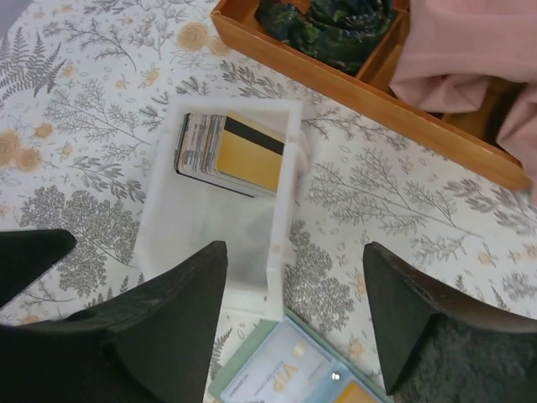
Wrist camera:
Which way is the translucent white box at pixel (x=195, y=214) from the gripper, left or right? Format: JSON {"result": "left"}
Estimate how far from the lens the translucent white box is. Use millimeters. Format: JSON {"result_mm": 368}
